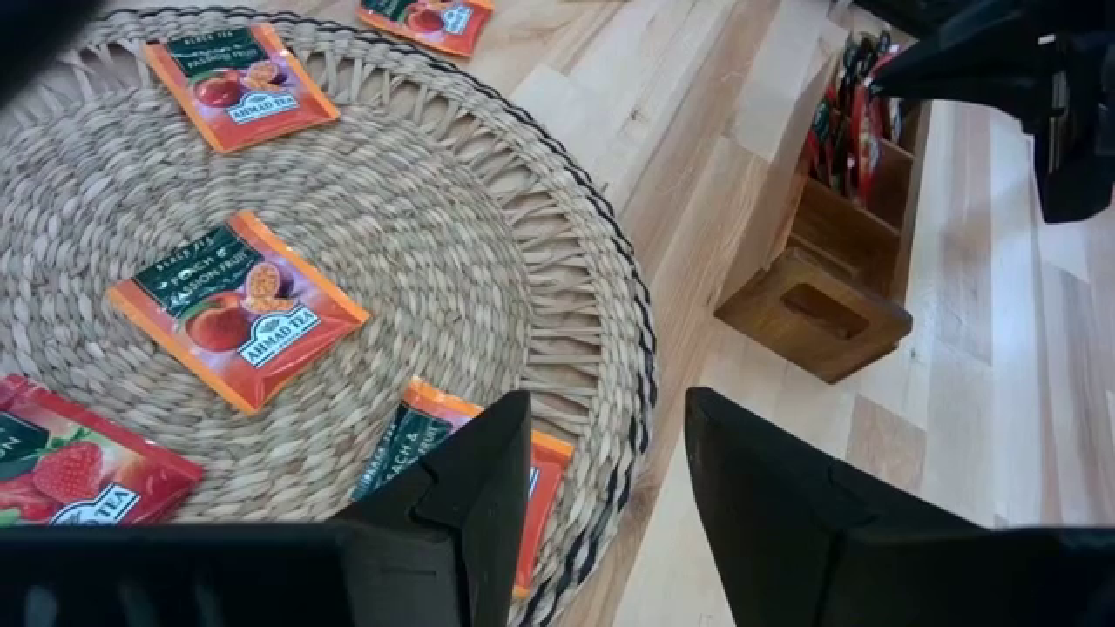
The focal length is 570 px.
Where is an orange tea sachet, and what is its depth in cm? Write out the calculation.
Location: (230, 302)
Opposite edges: (186, 365), (287, 247)
Size in the image = sqrt((287 - 186)^2 + (365 - 247)^2) = 155 px
Real size ≈ 6.4 cm
Distance from the camera = focal length * real size / size in the image = 570 * 6.4 / 155 = 23.5 cm
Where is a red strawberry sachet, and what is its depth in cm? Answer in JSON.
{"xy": [87, 476], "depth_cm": 18.8}
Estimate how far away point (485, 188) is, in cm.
30.3
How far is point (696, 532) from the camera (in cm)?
25.1
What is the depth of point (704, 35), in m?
0.457
